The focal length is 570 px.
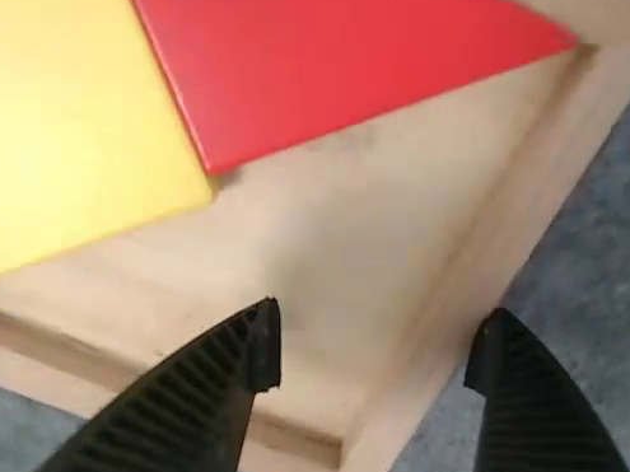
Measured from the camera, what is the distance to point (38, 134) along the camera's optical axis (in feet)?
0.37

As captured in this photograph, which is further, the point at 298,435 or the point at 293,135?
the point at 298,435

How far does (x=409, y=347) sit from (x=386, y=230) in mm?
28

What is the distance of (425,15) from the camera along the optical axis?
10.2cm

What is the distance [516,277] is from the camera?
12.8 cm

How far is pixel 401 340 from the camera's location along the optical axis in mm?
133

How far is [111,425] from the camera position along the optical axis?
0.287ft

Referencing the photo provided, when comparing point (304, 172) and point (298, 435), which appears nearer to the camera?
point (304, 172)

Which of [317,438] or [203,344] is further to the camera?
[317,438]

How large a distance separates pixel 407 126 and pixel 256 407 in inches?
3.00

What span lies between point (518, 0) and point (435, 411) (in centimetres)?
9.4

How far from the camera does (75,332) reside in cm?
13.3

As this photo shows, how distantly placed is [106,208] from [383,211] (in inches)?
2.24

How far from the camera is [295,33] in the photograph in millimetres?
103

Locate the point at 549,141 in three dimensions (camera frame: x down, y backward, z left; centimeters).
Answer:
(-1.8, -11.1, -4.5)

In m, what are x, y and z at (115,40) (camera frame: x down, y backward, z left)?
(-0.036, -0.105, 0.037)

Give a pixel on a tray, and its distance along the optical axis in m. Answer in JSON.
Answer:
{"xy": [607, 55], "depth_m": 0.104}

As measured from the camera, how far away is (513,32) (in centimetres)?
10.3

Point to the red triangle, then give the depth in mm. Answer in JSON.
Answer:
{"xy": [318, 24], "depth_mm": 103}
